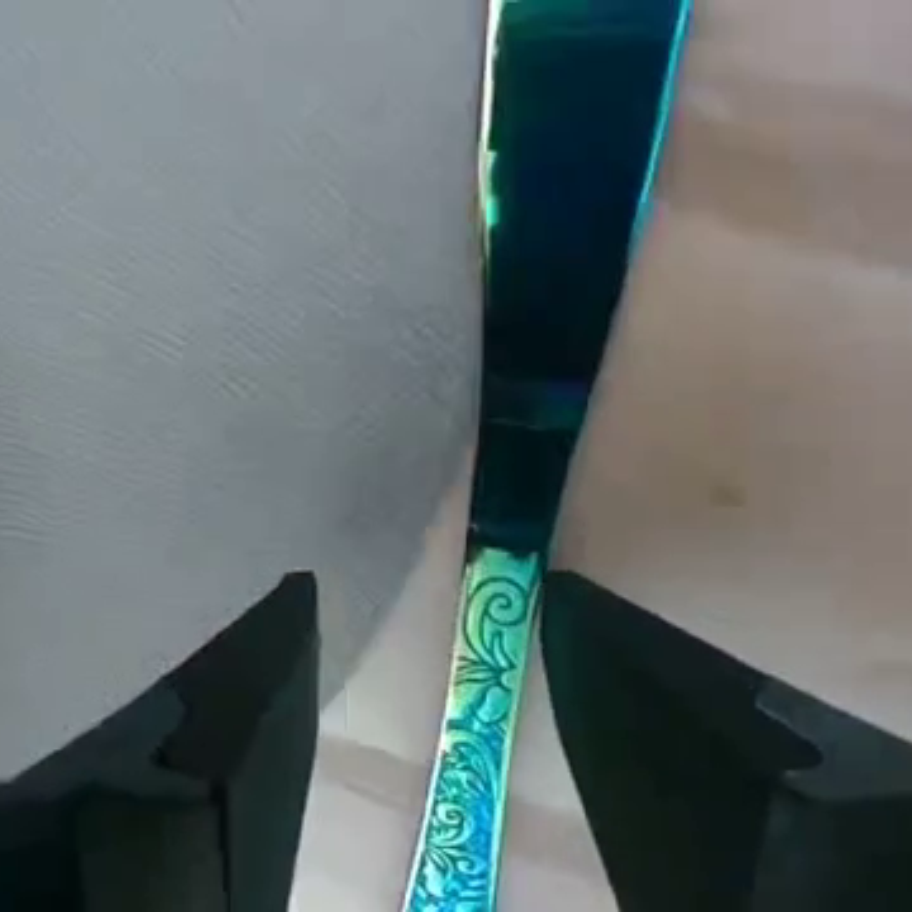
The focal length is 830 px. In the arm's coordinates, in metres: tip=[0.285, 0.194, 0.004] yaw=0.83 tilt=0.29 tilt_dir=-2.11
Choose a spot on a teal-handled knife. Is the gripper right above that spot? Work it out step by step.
Teal-handled knife: pixel (510, 535)
Going straight down, the gripper lands at: (445, 560)
Error right in the picture ≈ 0.009 m
Error up in the picture ≈ 0.005 m
Picture right, in the arm's axes = (cos(yaw), sin(yaw)) = (cos(0.83), sin(0.83)) = (0.675, 0.738)
Picture up, in the arm's axes = (-sin(yaw), cos(yaw)) = (-0.738, 0.675)
Move = error right × picture right + error up × picture up = 0.009 × (0.675, 0.738) + 0.005 × (-0.738, 0.675) = (0.002, 0.010) m
Goal = tip + move = (0.285, 0.194) + (0.002, 0.010) = (0.287, 0.204) m
Distance to move = √(0.002² + 0.010²) = 0.010 m
Lined up (within 0.02 m)? 0.010 < 0.02, so yes
